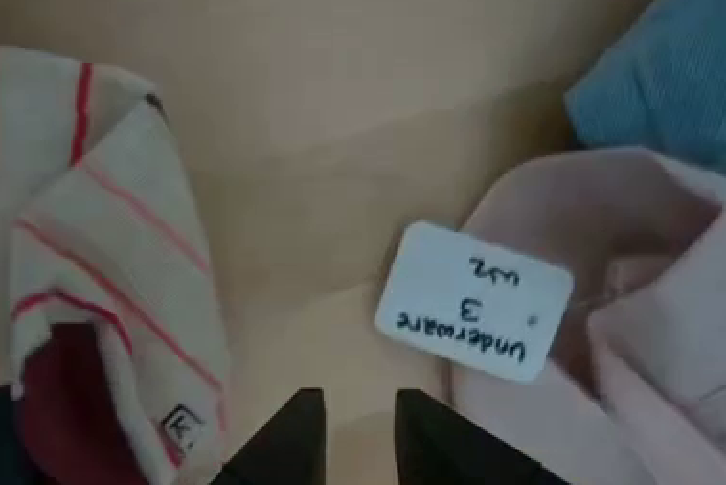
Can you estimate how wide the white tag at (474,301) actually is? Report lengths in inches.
About 2.0 in
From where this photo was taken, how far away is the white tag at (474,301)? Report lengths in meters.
About 0.177 m
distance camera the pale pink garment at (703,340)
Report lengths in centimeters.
About 15.2 cm
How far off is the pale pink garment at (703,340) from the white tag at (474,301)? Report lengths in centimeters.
About 5.7 cm
